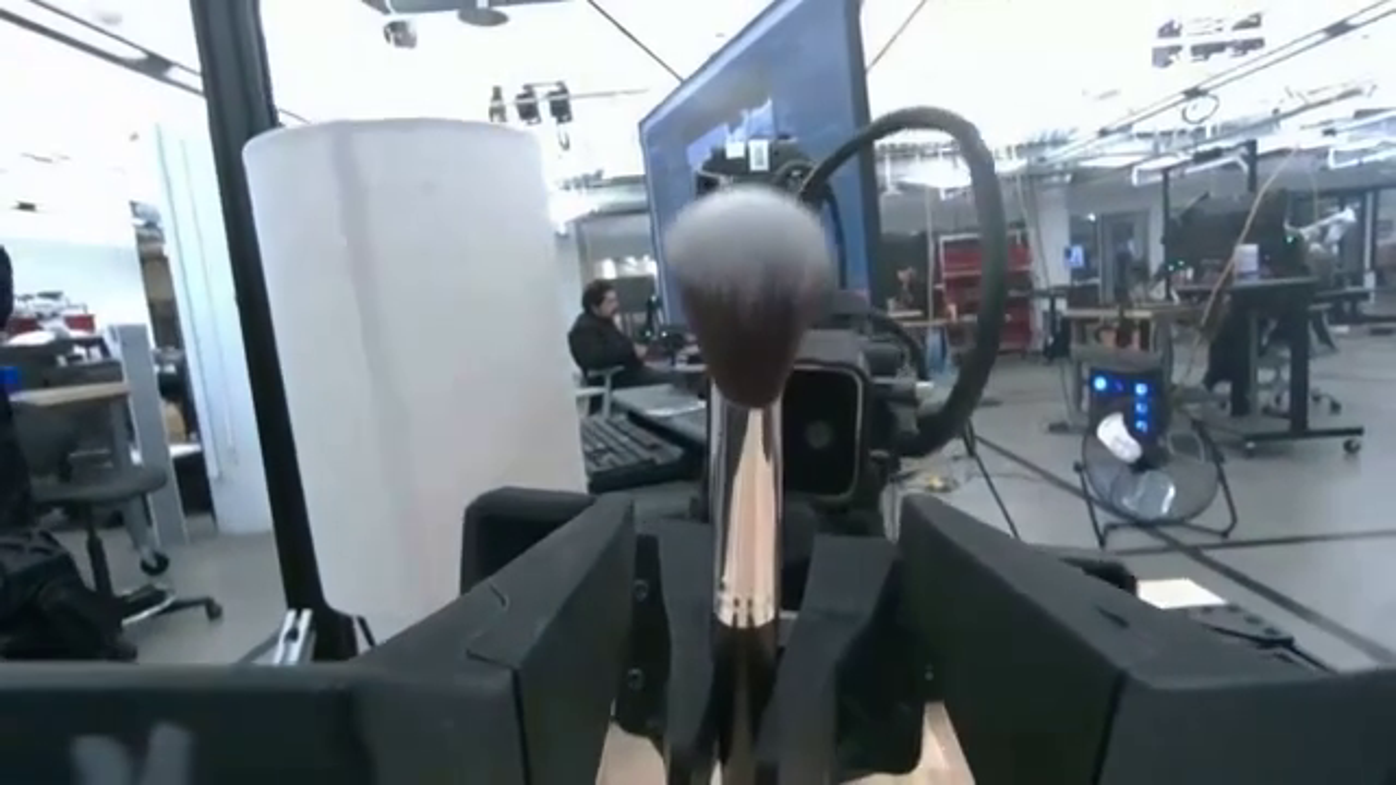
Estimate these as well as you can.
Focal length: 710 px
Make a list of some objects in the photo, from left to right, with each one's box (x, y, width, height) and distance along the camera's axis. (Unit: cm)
black office chair: [11, 403, 211, 221], 314.0 cm
white paper towel roll: [244, 120, 341, 515], 33.8 cm
black keyboard: [580, 416, 109, 77], 104.6 cm
computer monitor: [639, 0, 240, 323], 87.7 cm
black fan: [1075, 353, 162, 194], 299.4 cm
computer monitor: [1165, 190, 137, 85], 399.6 cm
black desk: [1176, 277, 189, 177], 377.4 cm
black office chair: [1259, 303, 82, 111], 386.8 cm
black desk: [1315, 286, 57, 39], 402.2 cm

